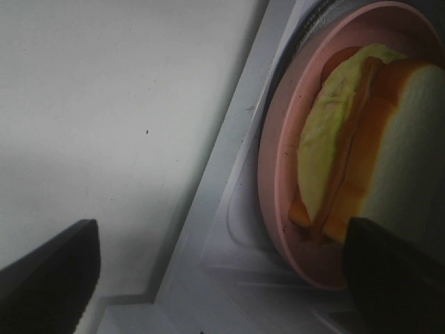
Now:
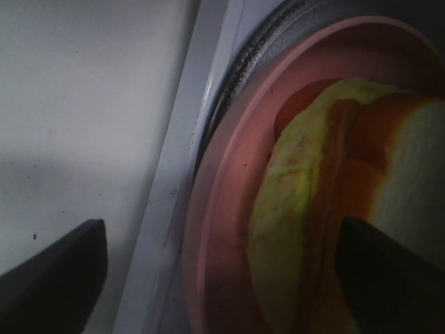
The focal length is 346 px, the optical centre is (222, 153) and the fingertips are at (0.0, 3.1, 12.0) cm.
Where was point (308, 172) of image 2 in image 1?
[344, 104]
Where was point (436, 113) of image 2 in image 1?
[433, 72]
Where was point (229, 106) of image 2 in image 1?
[296, 53]
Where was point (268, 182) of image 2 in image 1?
[317, 106]
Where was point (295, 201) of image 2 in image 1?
[333, 122]
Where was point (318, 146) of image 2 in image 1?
[353, 87]
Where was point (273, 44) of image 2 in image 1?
[327, 15]
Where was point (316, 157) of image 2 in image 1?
[351, 93]
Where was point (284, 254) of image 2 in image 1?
[321, 159]
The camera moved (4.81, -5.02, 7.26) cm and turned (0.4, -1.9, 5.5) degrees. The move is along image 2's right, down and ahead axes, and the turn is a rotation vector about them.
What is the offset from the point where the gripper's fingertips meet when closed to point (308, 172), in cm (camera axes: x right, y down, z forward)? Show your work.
Same point in image 1: (344, 104)
Lens distortion: small
Corrected for the turn = (344, 104) rotated by (-0.4, 1.9, -5.5) degrees = (352, 94)
Shift in y = 94 - 172 = -78 px
Pixels from centre = 94 - 153 = -59 px
Depth = (focal length · move down - pixels from centre · move ahead) / shift = (346 · (-5.02) - (-59) · 7.26) / (-78) = (-1736.92 - (-428.34)) / (-78) = -1308.58 / (-78) = 16.8 cm
Right of the camera = (x - centre x) · depth / focal length = (308 - 222) · 16.8 / 346 = 4.2 cm
Down from the camera = (y - centre y) · depth / focal length = (172 - 153) · 16.8 / 346 = 0.9 cm
From the fingertips = (right, down, depth) - fingertips = (4.2, 0.9, 16.8) - (0.0, 3.1, 12.0) = (4.2, -2.2, 4.8) cm
Would the fingertips close on that exact spot? no
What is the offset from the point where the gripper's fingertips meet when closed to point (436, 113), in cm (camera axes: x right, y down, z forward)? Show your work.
Same point in image 1: (433, 72)
Lens distortion: small
Corrected for the turn = (433, 72) rotated by (-0.4, 1.9, -5.5) degrees = (440, 52)
Shift in y = 52 - 113 = -61 px
Pixels from centre = 52 - 153 = -101 px
Depth = (focal length · move down - pixels from centre · move ahead) / shift = (346 · (-5.02) - (-101) · 7.26) / (-61) = (-1736.92 - (-733.26)) / (-61) = -1003.66 / (-61) = 16.5 cm
Right of the camera ≈ 10.0 cm
Down from the camera ≈ -1.9 cm
From the fingertips = (right, down, depth) - fingertips = (10.0, -1.9, 16.5) - (0.0, 3.1, 12.0) = (10.0, -5.0, 4.5) cm
Would the fingertips close on that exact spot? no
